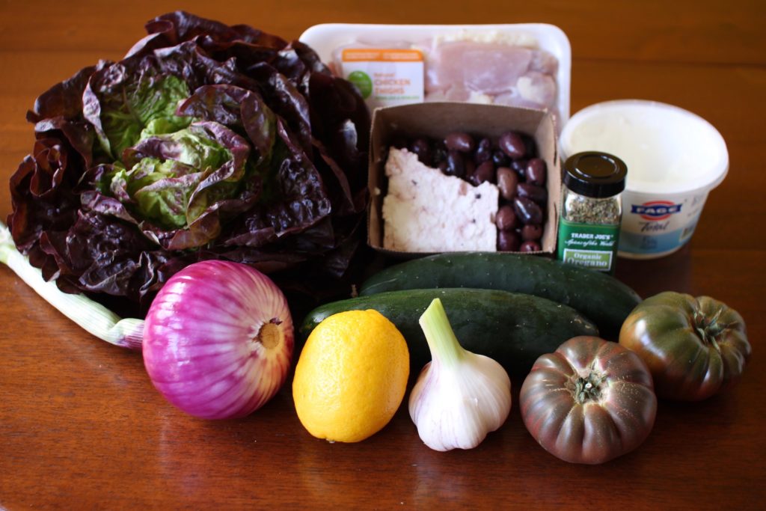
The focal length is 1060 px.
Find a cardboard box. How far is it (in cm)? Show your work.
Position in the image: (470, 124)
Edges: (370, 152), (556, 150)
Apparent span = √((556 - 370)² + (152 - 150)²) = 186 px
Actual span ≈ 13.4 cm
Depth = focal length · actual span / apparent span = 1060 · 13.4 / 186 = 76.4 cm
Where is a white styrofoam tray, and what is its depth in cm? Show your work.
Position in the image: (421, 32)
Edges: (307, 30), (571, 55)
Apparent span = √((571 - 307)² + (55 - 30)²) = 265 px
Actual span ≈ 20.4 cm
Depth = focal length · actual span / apparent span = 1060 · 20.4 / 265 = 81.6 cm
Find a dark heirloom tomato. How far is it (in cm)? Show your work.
Position in the image: (589, 402)
Edges: (520, 402), (657, 400)
Apparent span = √((657 - 520)² + (402 - 400)²) = 137 px
Actual span ≈ 7.5 cm
Depth = focal length · actual span / apparent span = 1060 · 7.5 / 137 = 58.0 cm
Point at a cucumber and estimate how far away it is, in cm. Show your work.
Position in the image: (473, 322)
Edges: (313, 311), (598, 331)
Apparent span = √((598 - 313)² + (331 - 311)²) = 286 px
Actual span ≈ 17.3 cm
Depth = focal length · actual span / apparent span = 1060 · 17.3 / 286 = 64.1 cm
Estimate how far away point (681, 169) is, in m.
0.739
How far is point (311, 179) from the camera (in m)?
0.676
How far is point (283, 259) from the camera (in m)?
0.672
